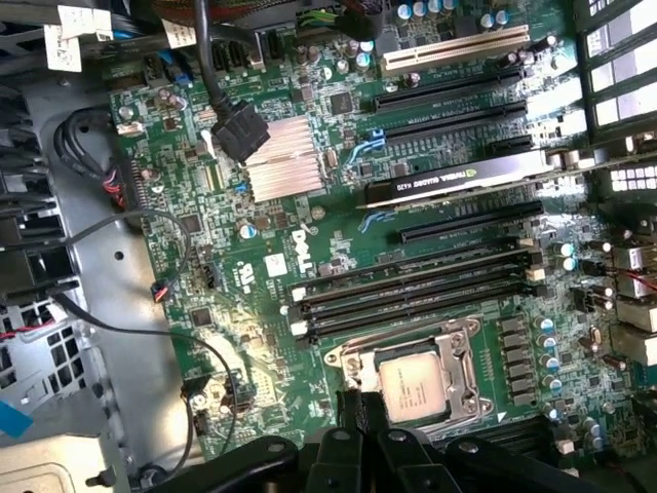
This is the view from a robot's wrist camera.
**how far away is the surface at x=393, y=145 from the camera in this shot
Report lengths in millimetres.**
250 millimetres

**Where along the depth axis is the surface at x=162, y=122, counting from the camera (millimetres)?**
243 millimetres

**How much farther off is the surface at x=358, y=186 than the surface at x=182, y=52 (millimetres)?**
39 millimetres

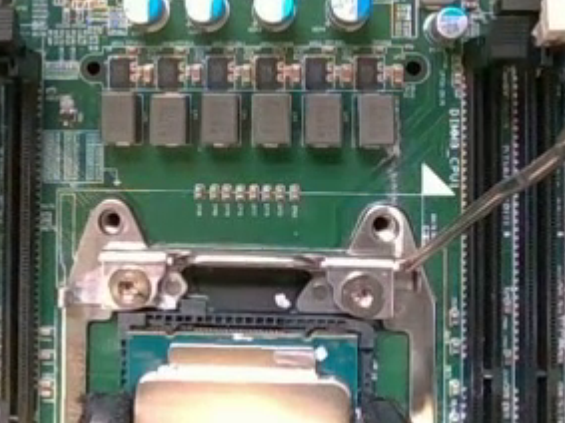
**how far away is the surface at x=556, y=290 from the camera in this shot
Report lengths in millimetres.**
166 millimetres

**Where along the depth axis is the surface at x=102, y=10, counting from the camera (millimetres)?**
161 millimetres

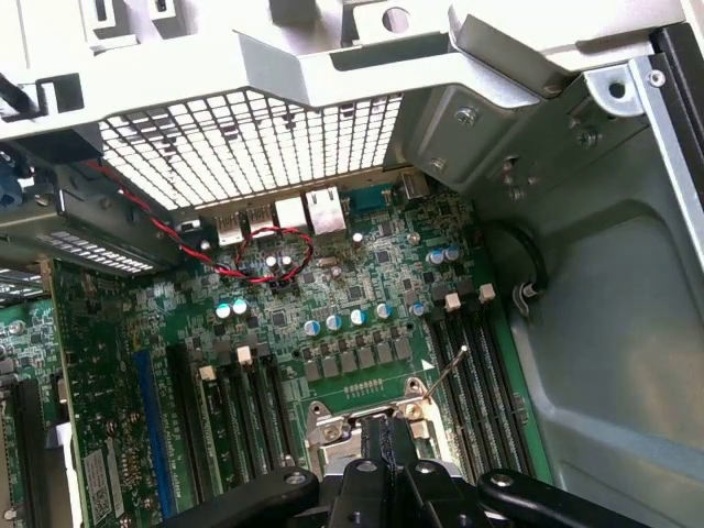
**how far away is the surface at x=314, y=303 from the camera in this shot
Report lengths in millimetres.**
250 millimetres

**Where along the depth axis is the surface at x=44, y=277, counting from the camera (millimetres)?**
178 millimetres

